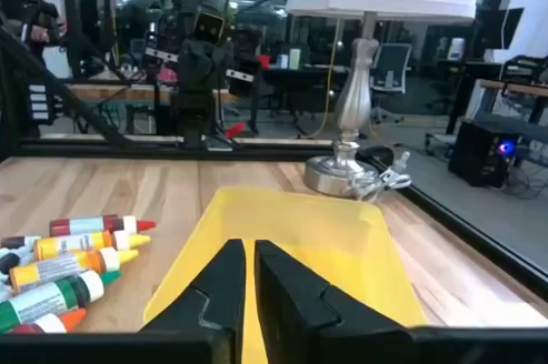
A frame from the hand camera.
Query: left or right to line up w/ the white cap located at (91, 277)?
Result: left
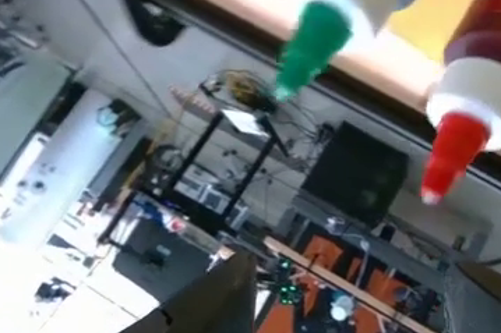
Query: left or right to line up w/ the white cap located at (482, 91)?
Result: right
